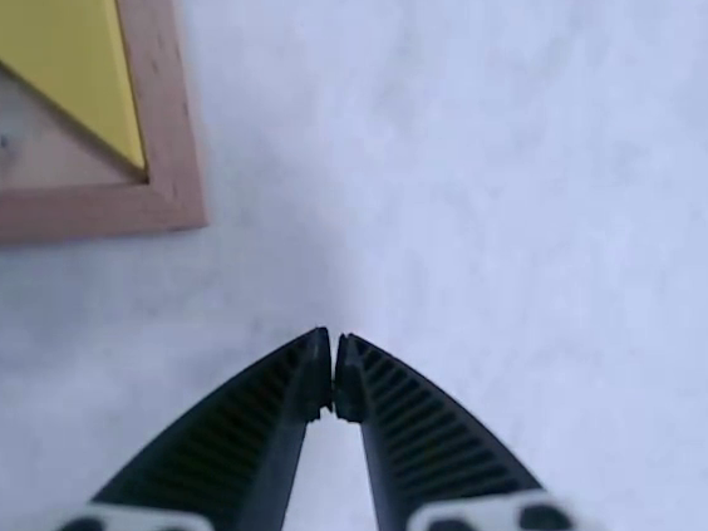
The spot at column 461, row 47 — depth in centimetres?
10.9 cm
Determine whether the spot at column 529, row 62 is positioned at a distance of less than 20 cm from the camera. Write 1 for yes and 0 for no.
1
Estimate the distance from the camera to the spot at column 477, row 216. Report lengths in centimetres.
11.9 cm
